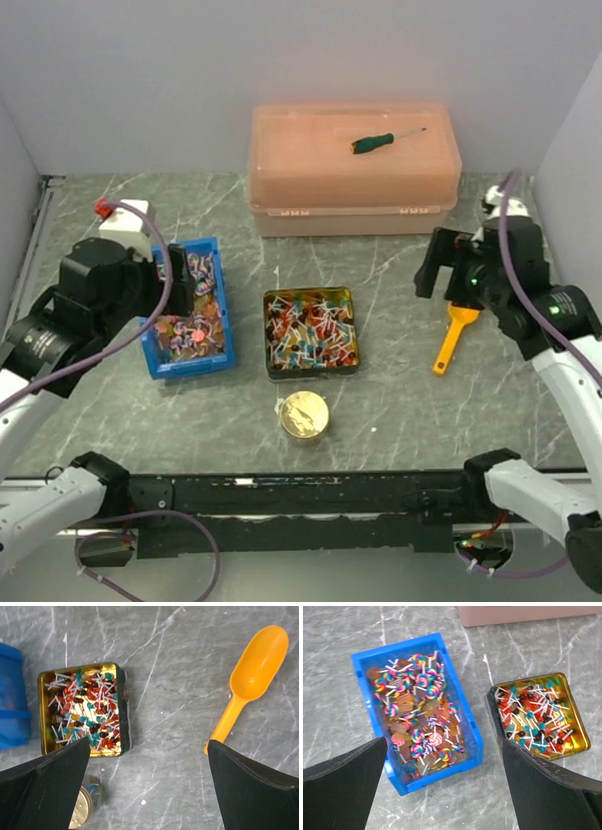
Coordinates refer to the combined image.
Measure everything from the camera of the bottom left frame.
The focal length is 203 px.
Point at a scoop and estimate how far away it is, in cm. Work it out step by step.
Pixel: (252, 676)
Edges: (231, 675), (263, 693)
Size in pixels = √((263 - 231)² + (693 - 675)²) = 37 px
Physical size ≈ 5.9 cm
Distance from the camera = focal length · physical size / size in pixels = 203 · 5.9 / 37 = 32.4 cm
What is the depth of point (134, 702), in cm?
40.9
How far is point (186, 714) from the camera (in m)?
0.386
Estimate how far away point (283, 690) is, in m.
0.350
